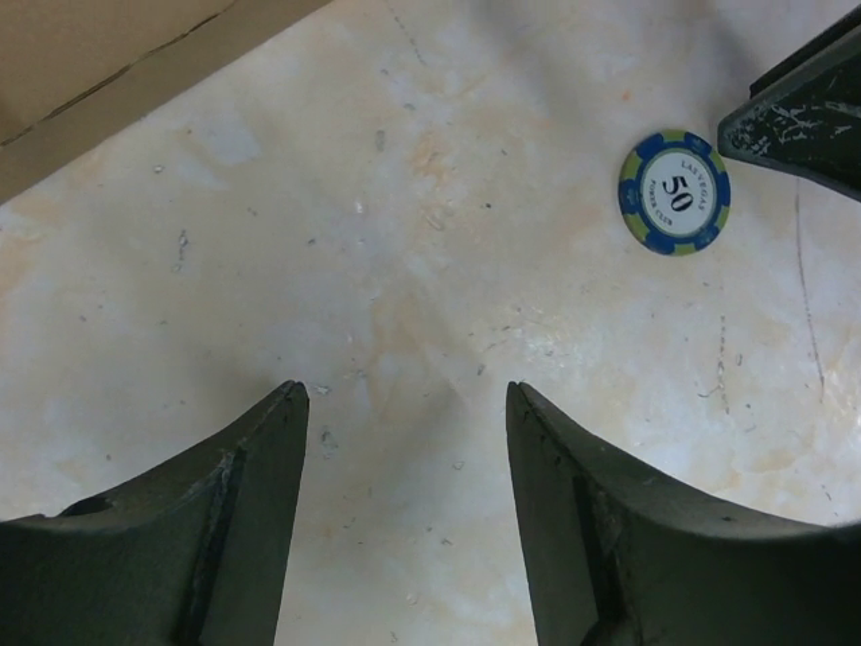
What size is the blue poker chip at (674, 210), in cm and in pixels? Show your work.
Physical size ≈ 4.0 cm
Endpoints: (674, 131), (674, 255)
Apparent size = 255 − 131 = 124 px
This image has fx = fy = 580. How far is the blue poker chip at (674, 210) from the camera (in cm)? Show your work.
Depth = focal length × physical size ÷ apparent size = 580 × 4.0 ÷ 124 = 18.7 cm
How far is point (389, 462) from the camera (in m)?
0.166
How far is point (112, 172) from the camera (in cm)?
14.7
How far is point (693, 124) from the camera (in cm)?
18.8
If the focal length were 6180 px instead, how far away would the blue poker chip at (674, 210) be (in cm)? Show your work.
Depth = focal length × physical size ÷ apparent size = 6180 × 4.0 ÷ 124 = 199.4 cm
